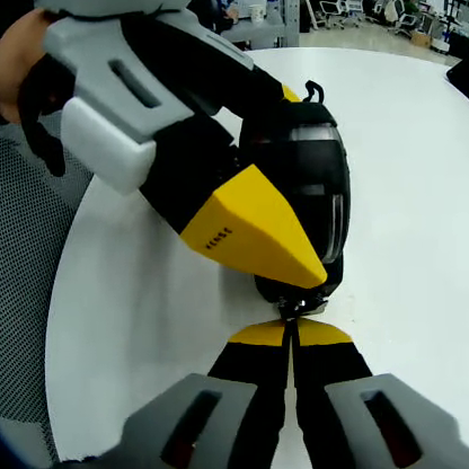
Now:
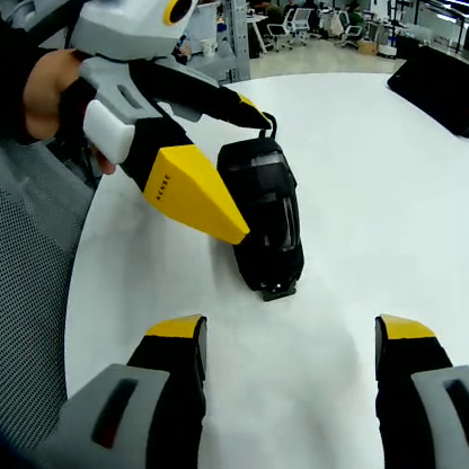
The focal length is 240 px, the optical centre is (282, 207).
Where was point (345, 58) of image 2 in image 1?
[397, 45]
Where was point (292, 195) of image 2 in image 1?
[345, 190]
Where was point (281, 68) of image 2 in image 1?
[332, 44]
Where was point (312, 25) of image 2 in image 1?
[366, 8]
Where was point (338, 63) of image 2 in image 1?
[390, 50]
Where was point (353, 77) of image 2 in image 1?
[411, 62]
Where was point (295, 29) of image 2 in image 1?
[349, 10]
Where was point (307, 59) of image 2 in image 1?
[359, 40]
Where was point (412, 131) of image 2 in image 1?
out of view
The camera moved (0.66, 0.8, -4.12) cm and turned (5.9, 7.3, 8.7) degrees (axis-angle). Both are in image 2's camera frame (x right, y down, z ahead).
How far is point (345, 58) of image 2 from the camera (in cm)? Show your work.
In image 1: (397, 45)
Lens distortion: too large to triangulate
Estimated depth ≈ 346.4 cm
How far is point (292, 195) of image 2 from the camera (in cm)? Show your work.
In image 1: (345, 190)
Lens distortion: small
Corrected for the turn = (345, 190) rotated by (-5.9, -7.3, -8.7) degrees = (312, 208)
Disparity in x = 312 - 292 = 20 px
Pixels from centre = 312 - 282 = 30 px
Depth = (focal length · move right - pixels from centre · move ahead) / disparity = (240 · 0.66 - 30 · (-4.12)) / 20 = (158.4 - (-123.6)) / 20 = 282 / 20 = 14.1 cm
